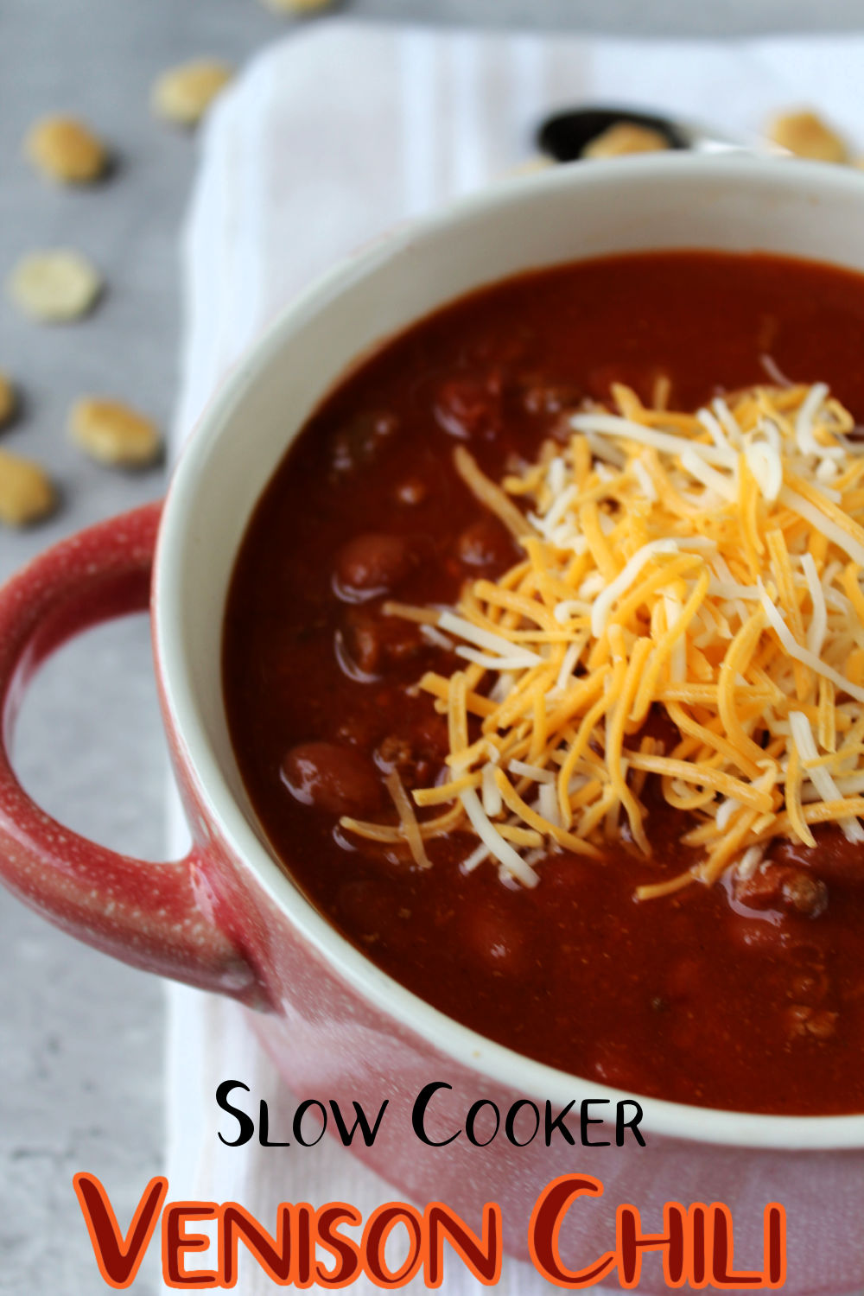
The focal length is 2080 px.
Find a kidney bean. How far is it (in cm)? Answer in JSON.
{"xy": [332, 778], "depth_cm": 29.4}
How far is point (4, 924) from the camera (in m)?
0.385
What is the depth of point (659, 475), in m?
0.311
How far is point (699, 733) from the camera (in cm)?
28.5
